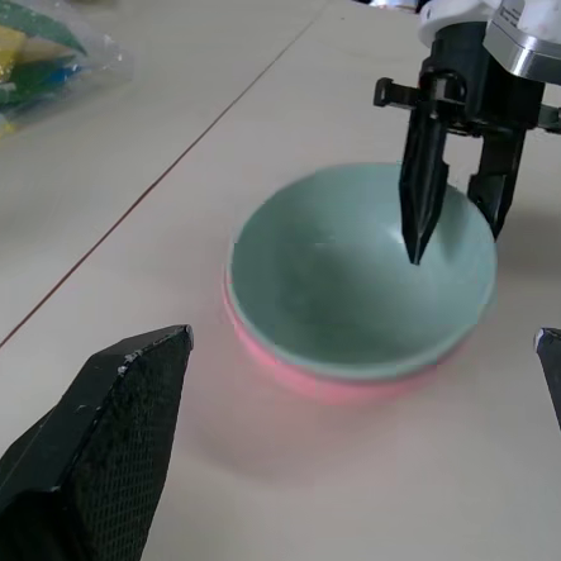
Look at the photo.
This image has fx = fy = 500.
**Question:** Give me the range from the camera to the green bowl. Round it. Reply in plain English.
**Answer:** Close to 11 inches.

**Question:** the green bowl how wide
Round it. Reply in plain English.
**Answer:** The green bowl: about 5 inches.

